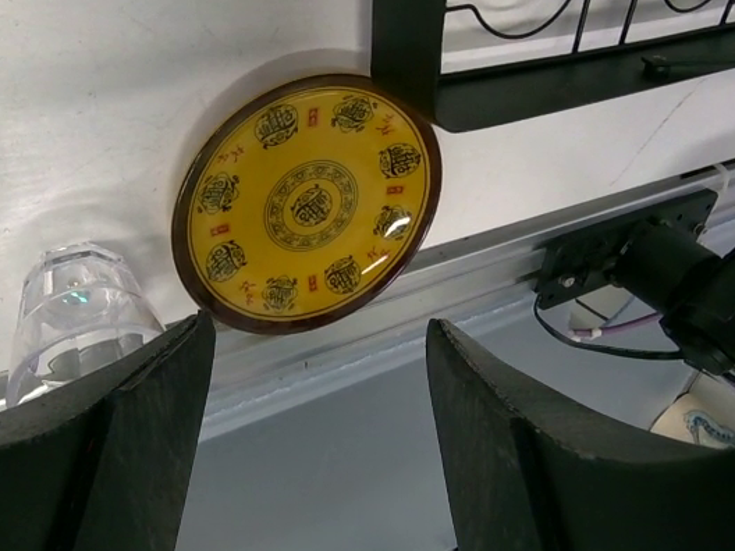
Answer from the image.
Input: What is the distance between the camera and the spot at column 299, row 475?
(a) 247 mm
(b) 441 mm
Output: b
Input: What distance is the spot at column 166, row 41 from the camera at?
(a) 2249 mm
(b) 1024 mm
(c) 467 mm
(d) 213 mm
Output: d
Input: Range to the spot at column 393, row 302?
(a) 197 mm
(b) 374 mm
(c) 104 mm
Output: b
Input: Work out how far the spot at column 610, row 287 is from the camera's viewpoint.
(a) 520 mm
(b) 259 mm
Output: a
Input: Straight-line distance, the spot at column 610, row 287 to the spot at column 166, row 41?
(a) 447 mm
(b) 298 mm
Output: a
